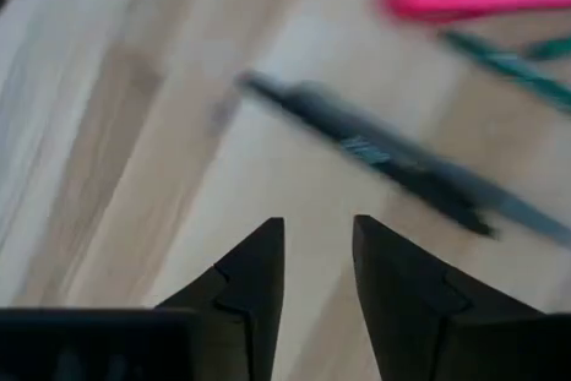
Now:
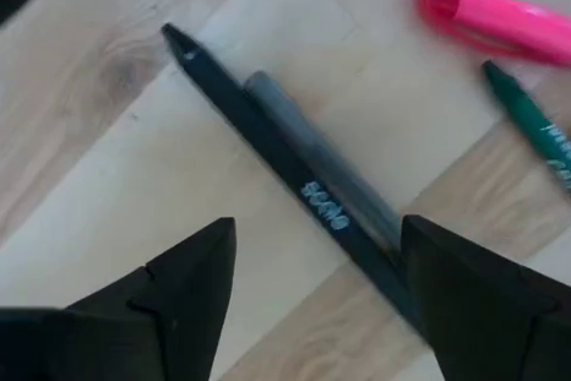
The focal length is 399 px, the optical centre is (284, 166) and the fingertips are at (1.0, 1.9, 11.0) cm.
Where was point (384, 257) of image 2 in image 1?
[423, 177]
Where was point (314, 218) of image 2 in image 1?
[362, 161]
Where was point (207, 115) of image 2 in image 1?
[275, 118]
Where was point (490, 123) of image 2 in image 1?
[461, 66]
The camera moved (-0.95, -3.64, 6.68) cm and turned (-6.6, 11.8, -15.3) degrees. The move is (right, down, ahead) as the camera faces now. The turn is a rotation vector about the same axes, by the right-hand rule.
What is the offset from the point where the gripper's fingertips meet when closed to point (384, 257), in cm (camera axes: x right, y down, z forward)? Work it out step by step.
In image 1: (423, 177)
Lens distortion: small
With the camera's turn undone = (423, 177) rotated by (6.6, -11.8, 15.3) degrees = (335, 156)
Parallax in y = 156 − 257 = -101 px
Pixels from centre = 156 − 166 = -10 px
Depth = (focal length × move down − pixels from centre × move ahead) / parallax = (399 × (-3.64) − (-10) × 6.68) / (-101) = (-1452.36 − (-66.8)) / (-101) = -1385.56 / (-101) = 13.7 cm
Right of the camera = (x − centre x) × depth / focal length = (384 − 284) × 13.7 / 399 = 3.4 cm
Down from the camera = (y − centre y) × depth / focal length = (257 − 166) × 13.7 / 399 = 3.1 cm
Offset = (right, down, depth) − fingertips = (3.4, 3.1, 13.7) − (1.0, 1.9, 11.0) = (2.4, 1.2, 2.7) cm
Would closing now pinch that exact spot? no
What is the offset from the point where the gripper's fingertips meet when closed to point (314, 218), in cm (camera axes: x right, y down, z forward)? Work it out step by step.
In image 1: (362, 161)
Lens distortion: small
With the camera's turn undone = (362, 161) rotated by (6.6, -11.8, 15.3) degrees = (285, 125)
Parallax in y = 125 − 218 = -93 px
Pixels from centre = 125 − 166 = -41 px
Depth = (focal length × move down − pixels from centre × move ahead) / parallax = (399 × (-3.64) − (-41) × 6.68) / (-93) = (-1452.36 − (-273.88)) / (-93) = -1178.48 / (-93) = 12.7 cm
Right of the camera = (x − centre x) × depth / focal length = (314 − 284) × 12.7 / 399 = 1.0 cm
Down from the camera = (y − centre y) × depth / focal length = (218 − 166) × 12.7 / 399 = 1.7 cm
Offset = (right, down, depth) − fingertips = (1.0, 1.7, 12.7) − (1.0, 1.9, 11.0) = (0.0, -0.2, 1.7) cm
Would closing now pinch that exact spot? no
